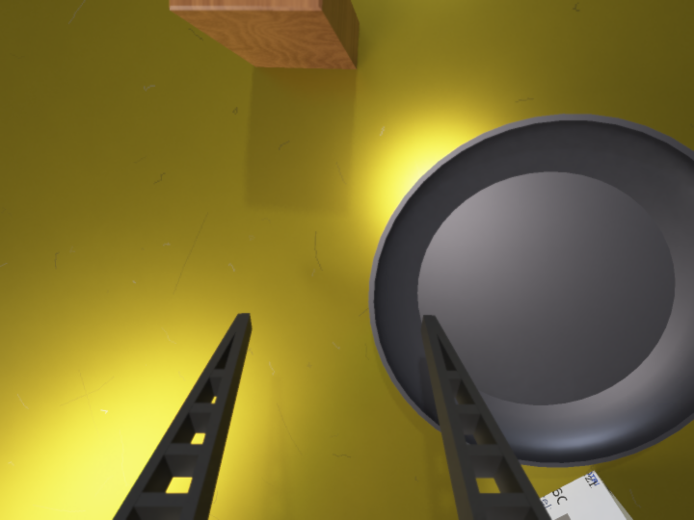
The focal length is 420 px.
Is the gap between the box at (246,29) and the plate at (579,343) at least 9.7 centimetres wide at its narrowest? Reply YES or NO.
NO

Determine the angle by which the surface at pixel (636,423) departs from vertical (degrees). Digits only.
49

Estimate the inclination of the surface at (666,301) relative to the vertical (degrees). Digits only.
90

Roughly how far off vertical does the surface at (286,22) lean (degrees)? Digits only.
0

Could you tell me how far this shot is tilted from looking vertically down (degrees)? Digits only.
15

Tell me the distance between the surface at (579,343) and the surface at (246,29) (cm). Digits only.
18.0

